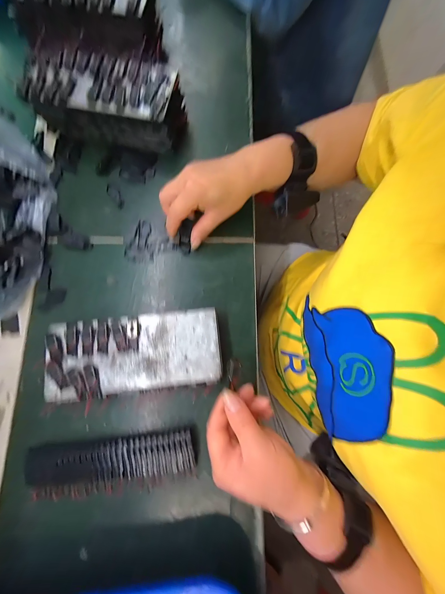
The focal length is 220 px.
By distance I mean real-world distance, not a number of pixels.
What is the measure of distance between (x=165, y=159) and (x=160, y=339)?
265mm

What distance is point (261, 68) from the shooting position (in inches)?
20.07

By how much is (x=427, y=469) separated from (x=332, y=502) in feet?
0.293

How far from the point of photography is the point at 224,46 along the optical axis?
0.389 metres

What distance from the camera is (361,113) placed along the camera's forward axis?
0.909 feet

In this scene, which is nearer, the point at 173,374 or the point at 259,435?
the point at 259,435

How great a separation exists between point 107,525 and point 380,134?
1.732 ft

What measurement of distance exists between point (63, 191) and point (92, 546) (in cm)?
44.5

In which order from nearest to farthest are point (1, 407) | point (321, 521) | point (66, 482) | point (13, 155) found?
point (321, 521), point (66, 482), point (1, 407), point (13, 155)

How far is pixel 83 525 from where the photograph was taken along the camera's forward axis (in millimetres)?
255

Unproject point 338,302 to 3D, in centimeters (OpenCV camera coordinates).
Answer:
(12.3, 0.6, 23.7)

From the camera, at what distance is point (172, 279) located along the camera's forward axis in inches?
11.98

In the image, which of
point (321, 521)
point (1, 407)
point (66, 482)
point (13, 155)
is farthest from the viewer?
point (13, 155)

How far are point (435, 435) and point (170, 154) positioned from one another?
42.7cm

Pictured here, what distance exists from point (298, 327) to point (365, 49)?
2.460ft

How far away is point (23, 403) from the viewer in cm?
26.7

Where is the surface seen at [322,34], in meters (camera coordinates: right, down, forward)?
(0.199, -0.523, 0.446)

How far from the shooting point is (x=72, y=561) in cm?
24.0

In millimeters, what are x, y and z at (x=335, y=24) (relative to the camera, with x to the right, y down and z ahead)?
(222, -537, 441)

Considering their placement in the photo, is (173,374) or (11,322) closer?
(173,374)

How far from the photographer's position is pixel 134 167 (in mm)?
331

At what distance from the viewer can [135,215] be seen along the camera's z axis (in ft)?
1.041

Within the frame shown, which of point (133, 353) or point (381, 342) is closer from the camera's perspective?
point (381, 342)
